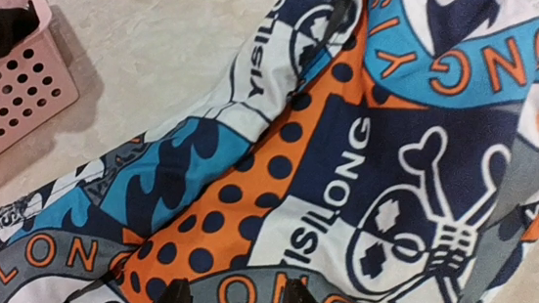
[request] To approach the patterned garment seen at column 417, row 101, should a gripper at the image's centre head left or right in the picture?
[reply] right
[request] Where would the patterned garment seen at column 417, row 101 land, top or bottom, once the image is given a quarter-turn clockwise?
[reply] bottom
